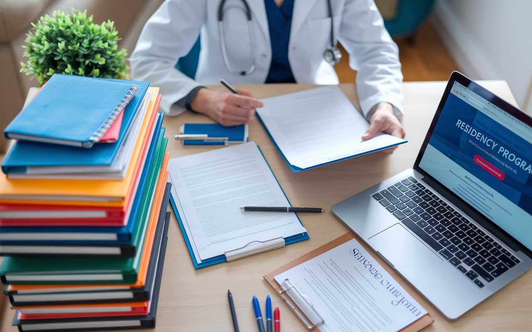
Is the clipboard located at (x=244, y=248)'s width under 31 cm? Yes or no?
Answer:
yes
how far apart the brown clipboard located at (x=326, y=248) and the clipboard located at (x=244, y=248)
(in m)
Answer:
0.14 m
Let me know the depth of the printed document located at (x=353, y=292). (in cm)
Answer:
85 cm
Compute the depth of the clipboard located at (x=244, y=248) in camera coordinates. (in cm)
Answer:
91 cm
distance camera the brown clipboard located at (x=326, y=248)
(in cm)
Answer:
92 cm
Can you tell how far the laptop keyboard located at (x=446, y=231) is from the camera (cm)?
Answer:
93 cm
